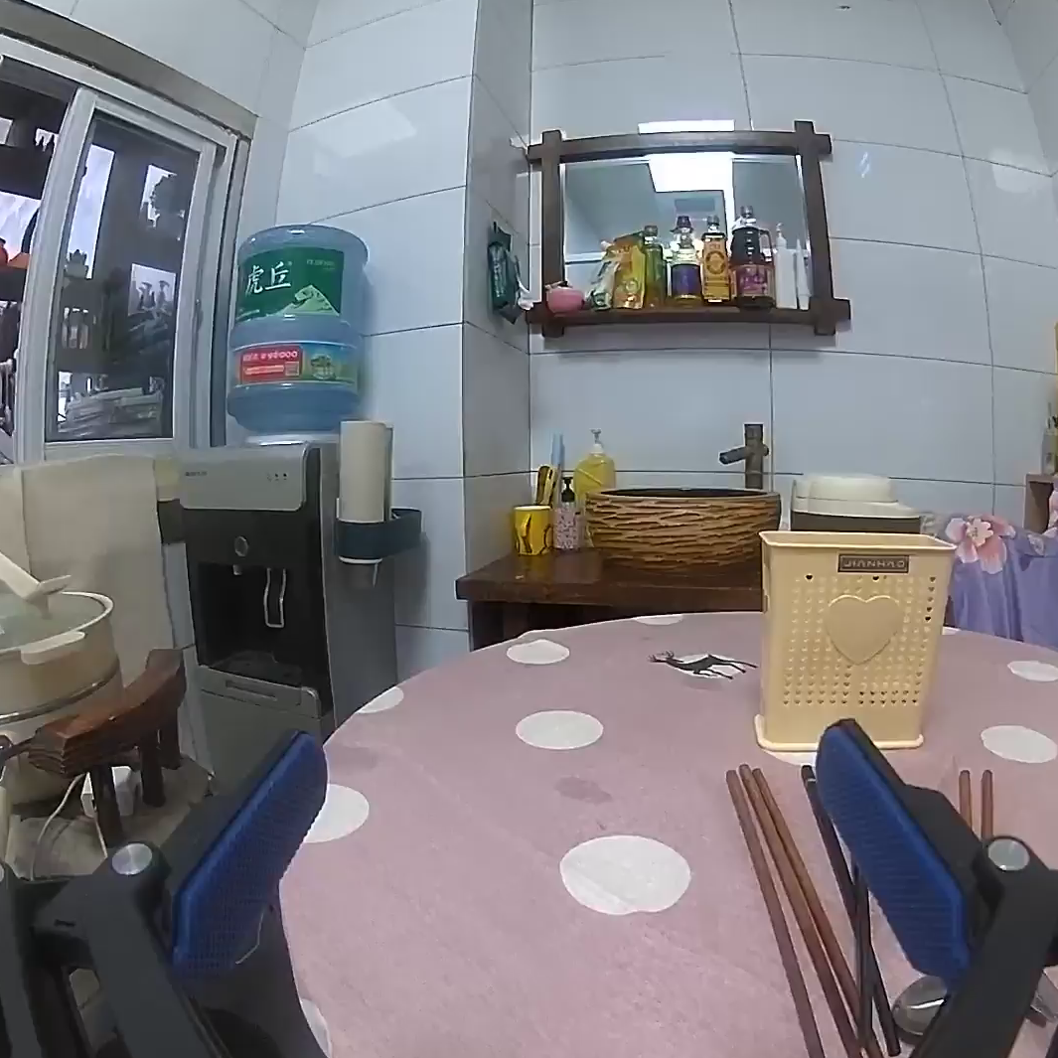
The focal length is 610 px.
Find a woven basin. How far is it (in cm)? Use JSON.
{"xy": [638, 527], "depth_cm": 105.7}
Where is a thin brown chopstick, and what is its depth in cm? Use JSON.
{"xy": [737, 791], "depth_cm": 36.1}
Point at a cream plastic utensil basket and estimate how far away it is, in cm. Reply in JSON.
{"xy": [853, 607], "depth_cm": 38.7}
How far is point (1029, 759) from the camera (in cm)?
34.3
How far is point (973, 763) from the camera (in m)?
0.355
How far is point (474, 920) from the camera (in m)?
0.251
